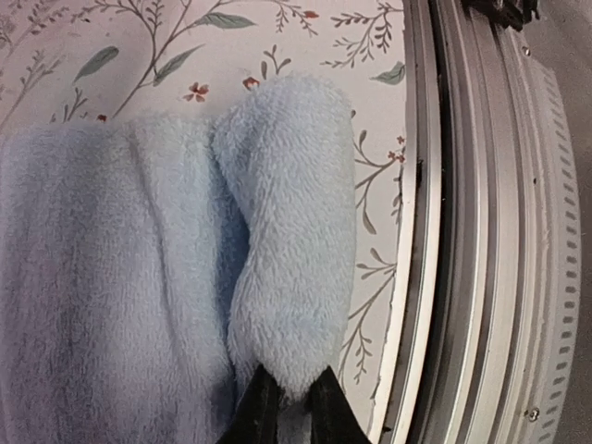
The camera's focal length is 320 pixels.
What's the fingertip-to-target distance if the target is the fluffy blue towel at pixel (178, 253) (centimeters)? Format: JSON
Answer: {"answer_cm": 5.7}
